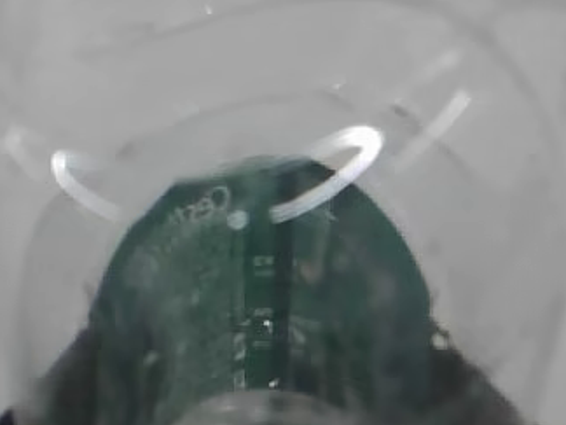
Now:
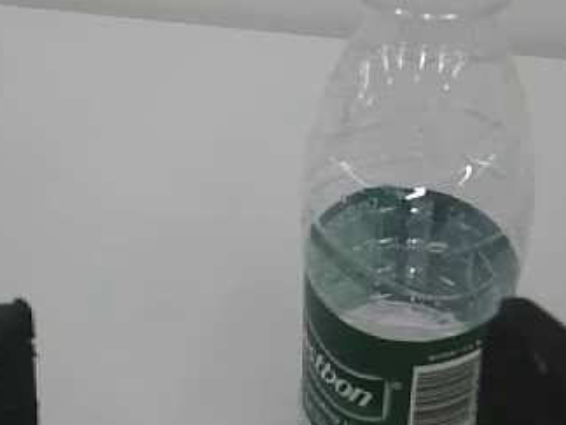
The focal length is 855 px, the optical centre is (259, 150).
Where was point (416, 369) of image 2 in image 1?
out of view
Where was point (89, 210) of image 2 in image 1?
out of view
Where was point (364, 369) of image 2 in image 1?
out of view
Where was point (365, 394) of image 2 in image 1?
out of view
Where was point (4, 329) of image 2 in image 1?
on the gripper
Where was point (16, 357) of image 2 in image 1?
on the gripper
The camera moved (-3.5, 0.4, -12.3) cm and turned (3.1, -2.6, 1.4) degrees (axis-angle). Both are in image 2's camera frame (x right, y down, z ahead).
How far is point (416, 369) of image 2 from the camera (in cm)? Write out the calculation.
In image 1: out of view, so can't triangulate
Estimated depth ≈ 21.5 cm
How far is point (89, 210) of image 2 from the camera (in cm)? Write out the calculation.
In image 1: out of view, so can't triangulate
Estimated depth ≈ 37.9 cm
